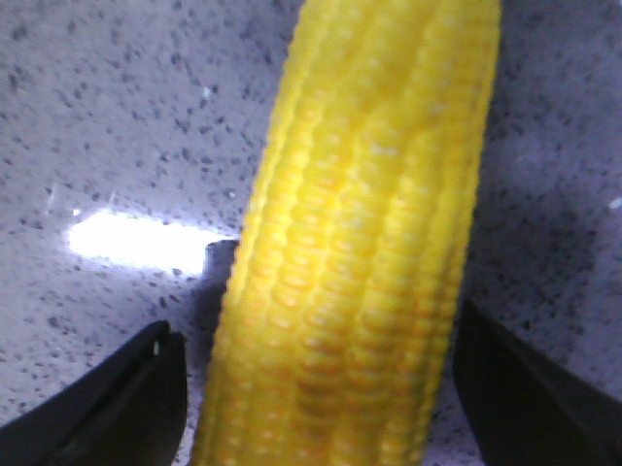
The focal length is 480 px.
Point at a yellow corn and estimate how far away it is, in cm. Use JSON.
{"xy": [342, 295], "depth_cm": 8.9}
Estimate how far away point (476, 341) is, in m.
0.10
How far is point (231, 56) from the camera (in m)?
0.13
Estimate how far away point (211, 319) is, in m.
0.14
